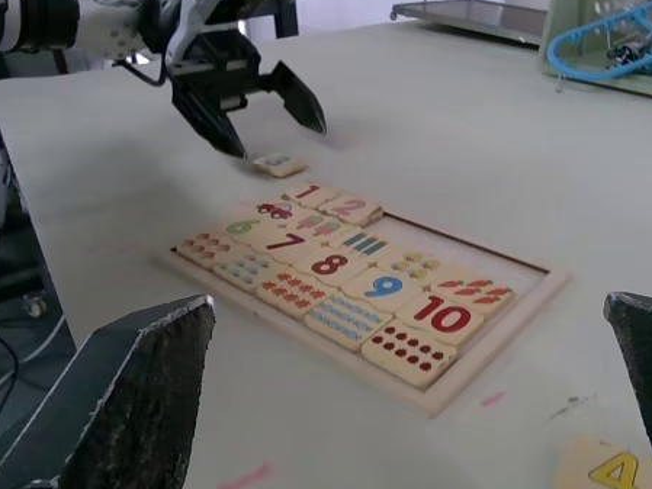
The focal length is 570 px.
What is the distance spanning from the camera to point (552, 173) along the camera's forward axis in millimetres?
394

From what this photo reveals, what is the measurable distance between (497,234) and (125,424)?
0.29 m

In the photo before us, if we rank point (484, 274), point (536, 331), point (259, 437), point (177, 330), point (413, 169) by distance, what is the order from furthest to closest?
1. point (413, 169)
2. point (484, 274)
3. point (536, 331)
4. point (259, 437)
5. point (177, 330)

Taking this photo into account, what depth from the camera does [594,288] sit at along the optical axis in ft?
0.91

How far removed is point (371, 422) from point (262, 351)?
2.60 inches

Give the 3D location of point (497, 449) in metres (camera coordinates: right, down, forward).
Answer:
(0.063, 0.075, 0.200)

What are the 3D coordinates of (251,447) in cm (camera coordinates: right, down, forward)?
(-2.8, 7.7, 21.1)

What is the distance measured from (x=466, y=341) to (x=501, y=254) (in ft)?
0.26

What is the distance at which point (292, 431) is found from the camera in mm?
216

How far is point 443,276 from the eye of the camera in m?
0.29

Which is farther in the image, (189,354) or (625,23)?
(625,23)

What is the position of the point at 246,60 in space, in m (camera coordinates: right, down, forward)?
(-0.063, -0.147, 0.464)

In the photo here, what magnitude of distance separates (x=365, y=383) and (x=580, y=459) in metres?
0.09

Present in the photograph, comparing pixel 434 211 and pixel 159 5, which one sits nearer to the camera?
pixel 434 211

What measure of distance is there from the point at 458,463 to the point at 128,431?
15.7cm

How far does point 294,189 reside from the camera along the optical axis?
1.288 feet

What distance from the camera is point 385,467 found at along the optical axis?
19.8cm

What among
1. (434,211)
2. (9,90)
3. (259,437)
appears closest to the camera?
(259,437)

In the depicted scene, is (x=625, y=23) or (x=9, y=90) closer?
(x=625, y=23)

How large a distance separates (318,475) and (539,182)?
0.27m

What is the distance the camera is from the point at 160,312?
8.6 centimetres

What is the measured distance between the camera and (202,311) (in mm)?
97

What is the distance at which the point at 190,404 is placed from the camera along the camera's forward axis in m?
0.09
